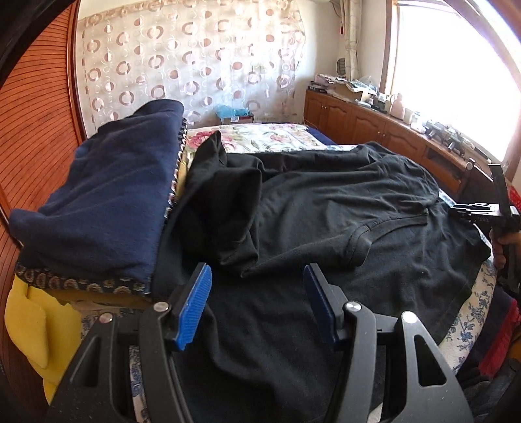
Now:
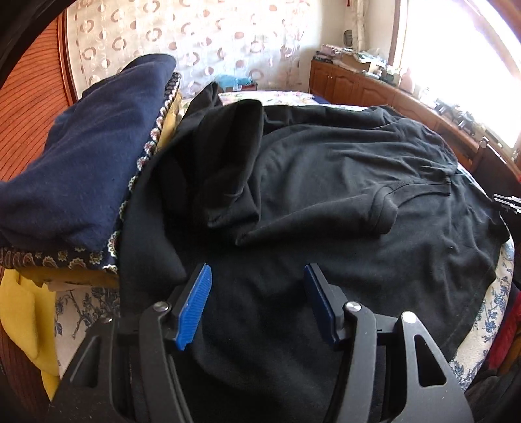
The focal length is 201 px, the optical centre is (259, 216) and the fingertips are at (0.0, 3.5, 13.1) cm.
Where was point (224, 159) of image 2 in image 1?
[232, 215]
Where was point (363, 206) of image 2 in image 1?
[339, 245]
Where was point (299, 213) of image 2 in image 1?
[289, 253]
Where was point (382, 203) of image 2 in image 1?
[356, 242]
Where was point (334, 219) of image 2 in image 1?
[316, 257]
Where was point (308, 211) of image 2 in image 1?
[296, 251]
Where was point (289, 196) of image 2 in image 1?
[282, 238]
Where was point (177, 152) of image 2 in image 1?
[193, 203]
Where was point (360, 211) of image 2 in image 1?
[337, 250]
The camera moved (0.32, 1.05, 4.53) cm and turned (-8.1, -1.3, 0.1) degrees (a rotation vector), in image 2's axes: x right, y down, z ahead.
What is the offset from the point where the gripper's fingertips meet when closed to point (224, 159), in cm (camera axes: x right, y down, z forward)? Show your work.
Match in image 1: (232, 215)
Lens distortion: too large to triangulate
Depth by eye ≈ 12.0 cm
Right of the camera = (x − centre x) × depth / focal length = (224 − 259) × 12.0 / 201 = -2.1 cm
Down from the camera = (y − centre y) × depth / focal length = (159 − 216) × 12.0 / 201 = -3.4 cm
Offset = (right, down, depth) − fingertips = (-2.1, -3.4, 12.0) − (0.0, 3.5, 13.1) = (-2.1, -6.9, -1.1) cm
Between the fingers? no
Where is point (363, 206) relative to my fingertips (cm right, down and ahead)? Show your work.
Match in image 1: (339, 245)
Lens distortion: too large to triangulate
Depth by eye ≈ 14.5 cm
Right of the camera ≈ 8.3 cm
Down from the camera ≈ -0.8 cm
Offset = (right, down, depth) − fingertips = (8.3, -0.8, 14.5) − (0.0, 3.5, 13.1) = (8.3, -4.3, 1.4) cm
Between the fingers? no
